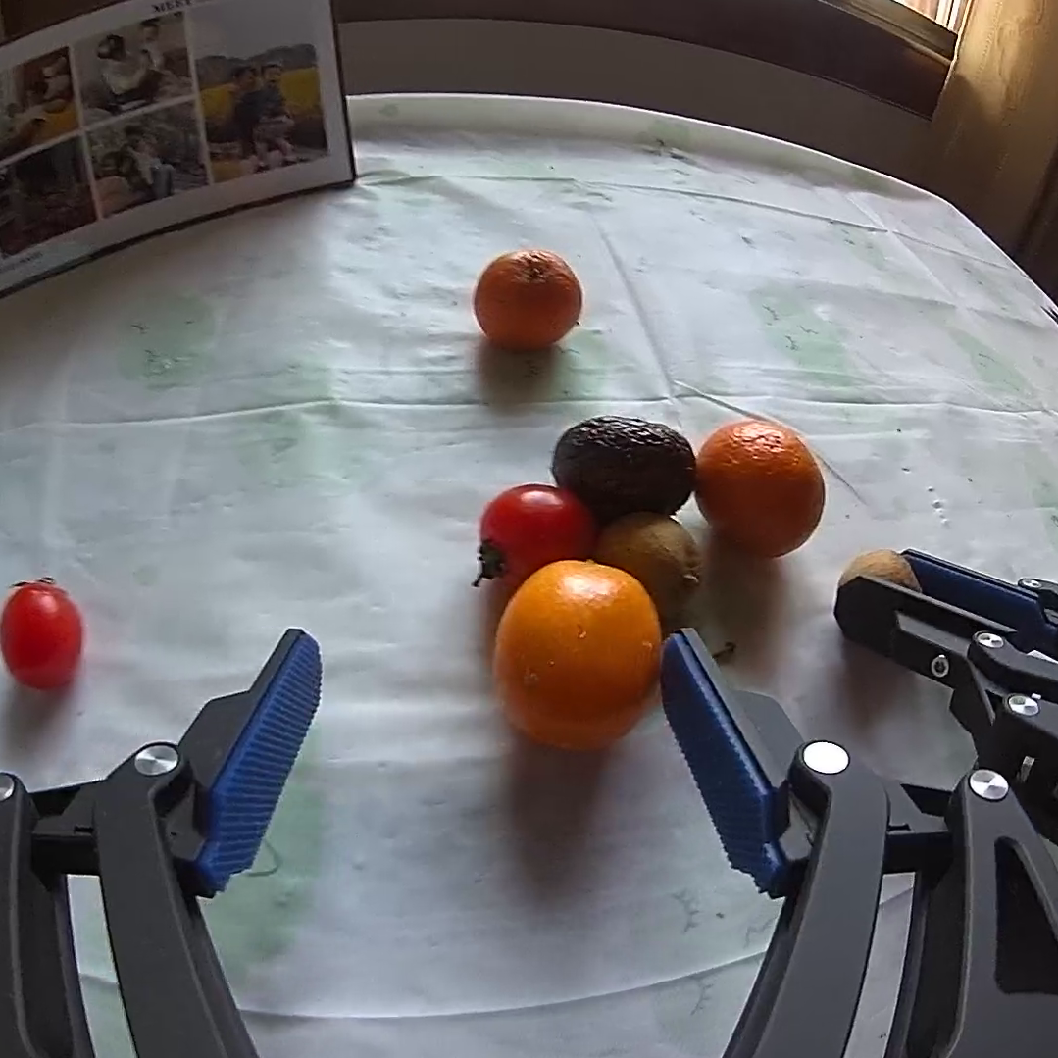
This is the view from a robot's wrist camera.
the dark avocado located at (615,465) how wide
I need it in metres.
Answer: approx. 0.024 m
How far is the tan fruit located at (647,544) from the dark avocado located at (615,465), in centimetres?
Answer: approx. 2.1 cm
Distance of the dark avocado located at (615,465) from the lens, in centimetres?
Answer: approx. 14.6 cm
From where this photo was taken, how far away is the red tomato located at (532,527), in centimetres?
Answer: approx. 14.1 cm
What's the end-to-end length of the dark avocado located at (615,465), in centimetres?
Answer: approx. 3.7 cm
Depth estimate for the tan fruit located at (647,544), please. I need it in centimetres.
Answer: approx. 13.9 cm
